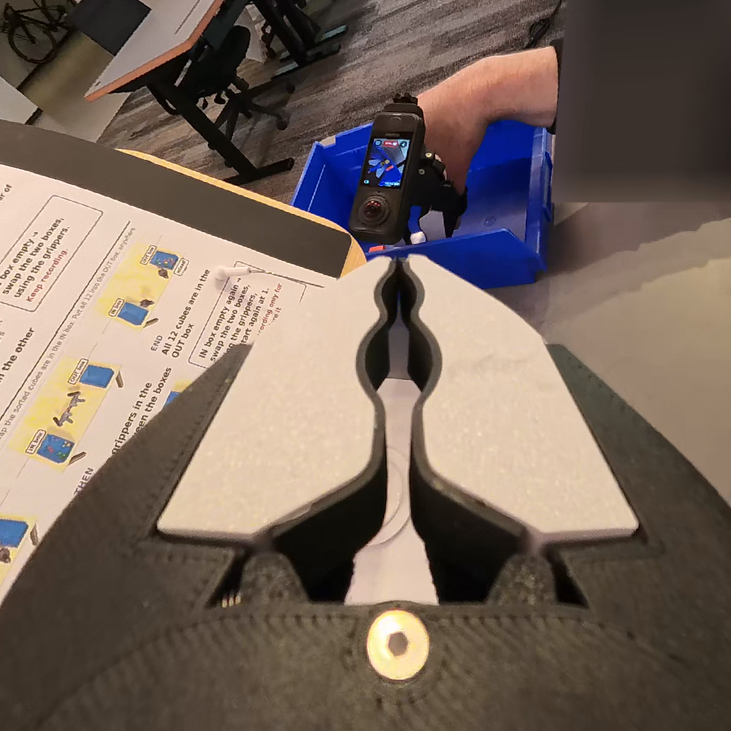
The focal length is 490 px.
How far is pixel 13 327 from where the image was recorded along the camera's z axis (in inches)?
12.29

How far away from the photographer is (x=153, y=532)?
6.9cm

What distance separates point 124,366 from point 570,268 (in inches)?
15.20

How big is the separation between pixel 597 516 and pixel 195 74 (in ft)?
10.12

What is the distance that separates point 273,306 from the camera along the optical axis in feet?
1.16

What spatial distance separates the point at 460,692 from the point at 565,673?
0.034 feet

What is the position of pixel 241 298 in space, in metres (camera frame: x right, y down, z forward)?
(-0.085, -0.051, 0.350)

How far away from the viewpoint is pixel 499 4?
2175mm

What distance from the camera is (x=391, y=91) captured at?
7.664 feet

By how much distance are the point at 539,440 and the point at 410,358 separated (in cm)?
3.8

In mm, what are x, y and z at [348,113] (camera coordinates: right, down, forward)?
(-79, -1349, 2459)

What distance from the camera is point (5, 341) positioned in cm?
31.0

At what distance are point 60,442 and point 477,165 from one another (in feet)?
1.68

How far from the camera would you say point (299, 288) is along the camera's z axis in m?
0.36

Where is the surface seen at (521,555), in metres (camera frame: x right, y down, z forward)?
(0.020, 0.023, 0.064)

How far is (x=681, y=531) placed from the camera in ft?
0.21

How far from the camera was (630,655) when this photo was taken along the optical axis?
51mm
